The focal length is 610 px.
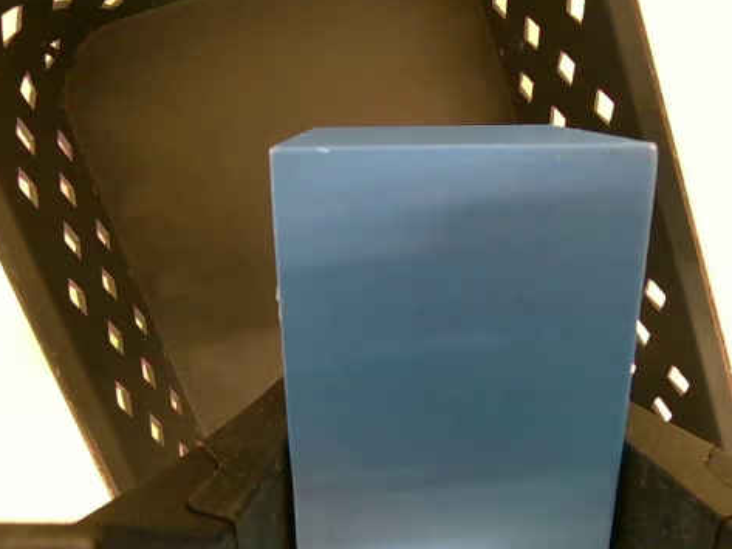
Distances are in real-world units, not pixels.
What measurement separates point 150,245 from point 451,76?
100mm

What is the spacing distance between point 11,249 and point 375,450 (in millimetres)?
82

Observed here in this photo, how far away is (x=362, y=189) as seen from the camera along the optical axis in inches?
2.57

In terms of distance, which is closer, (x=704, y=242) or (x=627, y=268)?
(x=627, y=268)

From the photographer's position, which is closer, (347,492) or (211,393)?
(347,492)

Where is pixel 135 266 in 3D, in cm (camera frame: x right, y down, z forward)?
(-6.5, -0.2, 17.1)

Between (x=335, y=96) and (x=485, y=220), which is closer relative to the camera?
(x=485, y=220)

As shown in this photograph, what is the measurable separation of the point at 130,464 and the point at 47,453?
0.07m

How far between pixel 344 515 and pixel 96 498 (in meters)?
0.13

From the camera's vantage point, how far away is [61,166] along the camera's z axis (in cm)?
14.7

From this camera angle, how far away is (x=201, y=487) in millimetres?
63

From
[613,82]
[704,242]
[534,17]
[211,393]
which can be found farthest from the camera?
[704,242]

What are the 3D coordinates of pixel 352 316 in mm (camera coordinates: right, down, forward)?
(-2, 5, 70)

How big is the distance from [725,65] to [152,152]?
18.1 cm

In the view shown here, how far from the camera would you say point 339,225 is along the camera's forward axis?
6.6cm

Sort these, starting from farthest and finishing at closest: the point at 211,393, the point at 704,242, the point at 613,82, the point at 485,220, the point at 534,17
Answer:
the point at 704,242 > the point at 211,393 > the point at 534,17 > the point at 613,82 > the point at 485,220

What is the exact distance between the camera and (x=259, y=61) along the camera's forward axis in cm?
17.2

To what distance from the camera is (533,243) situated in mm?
67

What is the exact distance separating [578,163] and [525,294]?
1.5 cm

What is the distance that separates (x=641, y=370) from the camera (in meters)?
0.17

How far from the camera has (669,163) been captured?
0.13 meters

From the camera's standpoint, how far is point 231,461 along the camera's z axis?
0.07 metres

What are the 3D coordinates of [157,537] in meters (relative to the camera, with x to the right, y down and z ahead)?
(-0.015, 0.018, 0.042)
